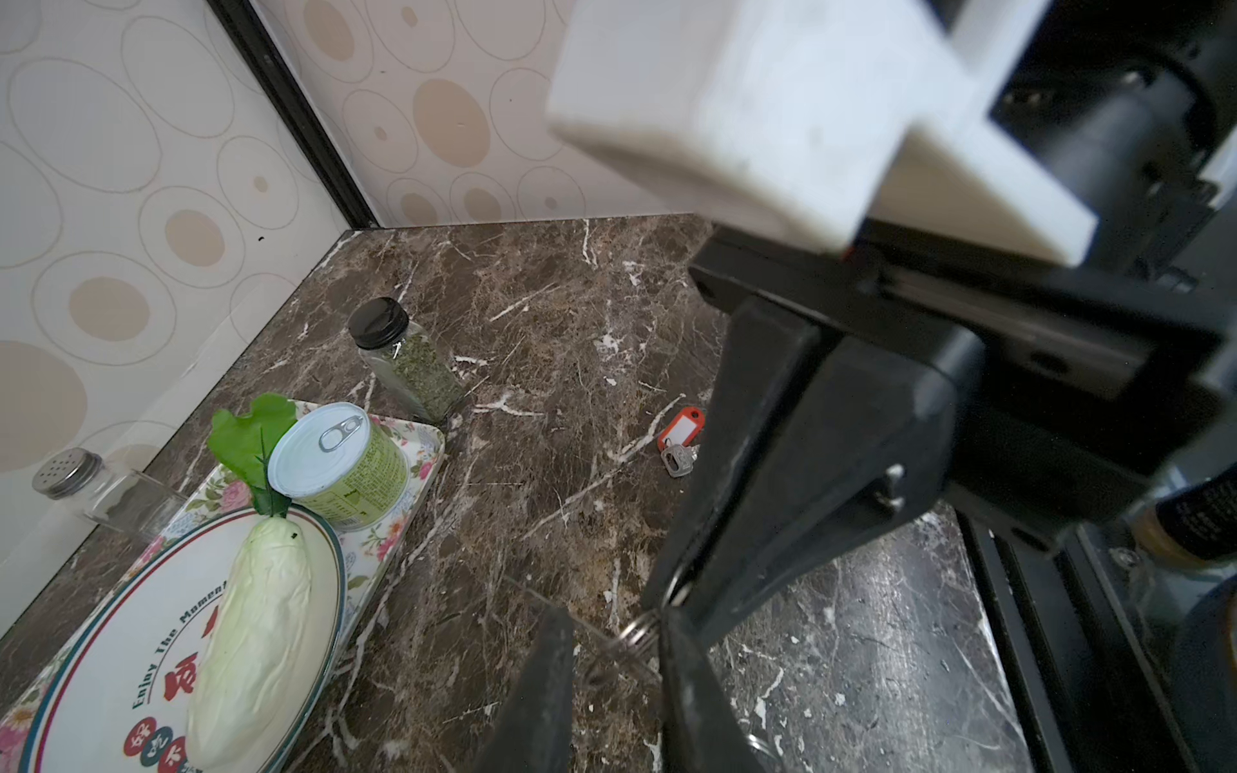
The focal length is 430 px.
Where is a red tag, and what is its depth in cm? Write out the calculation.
Position in the image: (682, 424)
Edge pixels: (663, 450), (701, 409)
Span in the image = sqrt((701 - 663)^2 + (450 - 409)^2) = 56 px
Physical span: about 4.7 cm
Distance from the camera = focal length * physical span / span in the image = 430 * 4.7 / 56 = 36.1 cm
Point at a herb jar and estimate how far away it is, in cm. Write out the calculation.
Position in the image: (408, 362)
Edge pixels: (360, 304), (452, 415)
Span in the image = sqrt((452 - 360)^2 + (415 - 304)^2) = 144 px
Physical span: about 11.7 cm
Distance from the camera = focal length * physical span / span in the image = 430 * 11.7 / 144 = 34.9 cm
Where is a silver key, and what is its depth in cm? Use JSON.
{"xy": [677, 462], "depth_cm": 33.6}
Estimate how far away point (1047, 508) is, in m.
0.10
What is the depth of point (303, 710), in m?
0.25
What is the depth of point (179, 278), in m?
0.48
